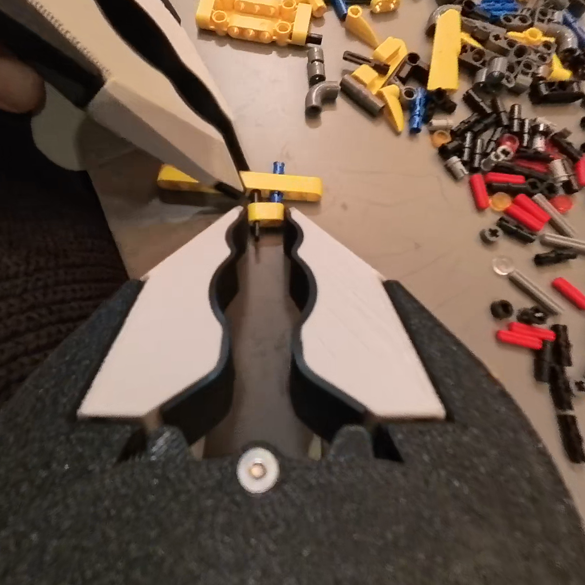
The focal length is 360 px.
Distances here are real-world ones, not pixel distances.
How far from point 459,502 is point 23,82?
0.147 meters

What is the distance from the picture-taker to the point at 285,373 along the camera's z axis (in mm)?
144

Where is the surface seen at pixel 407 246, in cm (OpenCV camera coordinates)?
(4.9, -2.1, 15.7)

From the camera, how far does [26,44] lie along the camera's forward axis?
0.077 metres

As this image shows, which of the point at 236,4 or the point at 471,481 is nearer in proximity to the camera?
the point at 471,481

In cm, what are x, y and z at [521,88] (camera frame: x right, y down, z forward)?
(11.1, -10.1, 17.0)

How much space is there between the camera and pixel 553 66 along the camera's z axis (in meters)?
0.170

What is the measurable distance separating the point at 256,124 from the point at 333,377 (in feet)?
0.432

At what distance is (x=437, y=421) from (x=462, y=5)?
0.207 m

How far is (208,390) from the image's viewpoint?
0.071m

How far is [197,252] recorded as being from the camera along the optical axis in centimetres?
10.3

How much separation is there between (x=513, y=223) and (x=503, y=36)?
9.9 cm

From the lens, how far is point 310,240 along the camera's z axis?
0.112m

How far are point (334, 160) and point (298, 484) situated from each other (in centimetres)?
13.9

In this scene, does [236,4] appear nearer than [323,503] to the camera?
No

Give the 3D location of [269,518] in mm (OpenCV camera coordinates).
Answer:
(-3, 29, 52)

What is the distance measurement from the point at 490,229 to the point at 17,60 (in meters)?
0.185

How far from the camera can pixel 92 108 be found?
9.6 cm

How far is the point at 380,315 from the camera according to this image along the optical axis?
8.8 cm

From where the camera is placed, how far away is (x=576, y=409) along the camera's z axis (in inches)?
6.03
